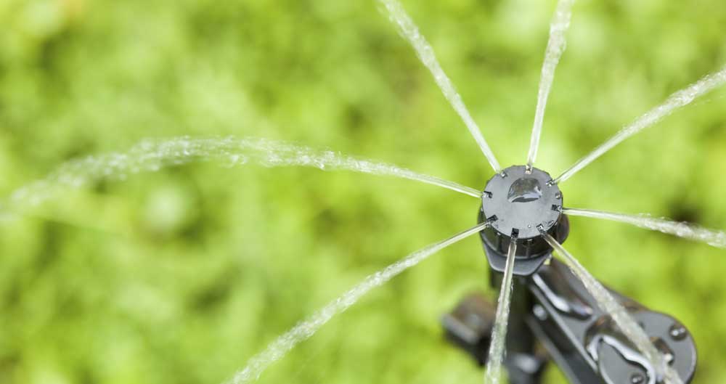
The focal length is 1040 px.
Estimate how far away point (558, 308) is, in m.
0.246
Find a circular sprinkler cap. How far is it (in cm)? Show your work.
Pixel: (521, 216)
Edge pixels: (517, 273), (525, 167)
Apparent size = √((525 - 517)² + (273 - 167)²) = 106 px
Physical size ≈ 2.2 cm
Depth = focal length × physical size / apparent size = 1040 × 2.2 / 106 = 21.6 cm
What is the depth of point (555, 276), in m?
0.245
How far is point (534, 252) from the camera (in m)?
0.216
